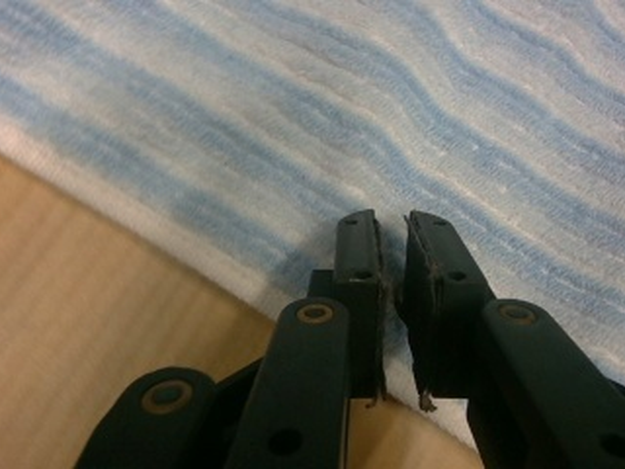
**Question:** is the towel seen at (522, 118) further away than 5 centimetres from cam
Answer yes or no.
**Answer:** Yes.

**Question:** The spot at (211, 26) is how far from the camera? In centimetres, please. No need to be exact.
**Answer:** About 12 centimetres.

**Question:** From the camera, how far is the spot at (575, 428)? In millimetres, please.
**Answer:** About 46 millimetres.

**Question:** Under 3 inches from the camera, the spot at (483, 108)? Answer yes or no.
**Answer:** No.

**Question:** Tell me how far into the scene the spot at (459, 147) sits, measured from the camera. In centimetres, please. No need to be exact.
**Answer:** About 12 centimetres.

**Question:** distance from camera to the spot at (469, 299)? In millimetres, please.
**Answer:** About 74 millimetres.

